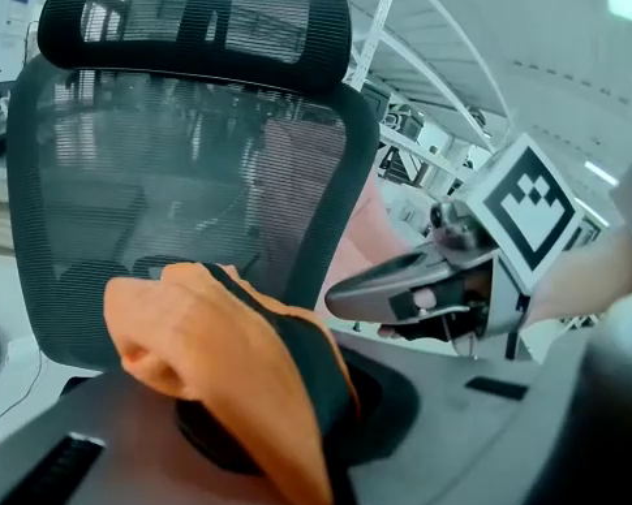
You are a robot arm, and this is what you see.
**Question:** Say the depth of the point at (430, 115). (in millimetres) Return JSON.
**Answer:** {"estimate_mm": 1504}

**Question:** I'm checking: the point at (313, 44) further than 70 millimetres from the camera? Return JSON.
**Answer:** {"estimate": true}

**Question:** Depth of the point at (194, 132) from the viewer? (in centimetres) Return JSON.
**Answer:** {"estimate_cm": 17.2}

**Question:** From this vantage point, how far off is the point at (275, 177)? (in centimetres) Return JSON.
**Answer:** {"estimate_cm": 23.7}

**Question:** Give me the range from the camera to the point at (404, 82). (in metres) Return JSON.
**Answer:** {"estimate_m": 1.061}

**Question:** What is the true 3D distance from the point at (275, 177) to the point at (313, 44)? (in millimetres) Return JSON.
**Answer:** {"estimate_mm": 161}

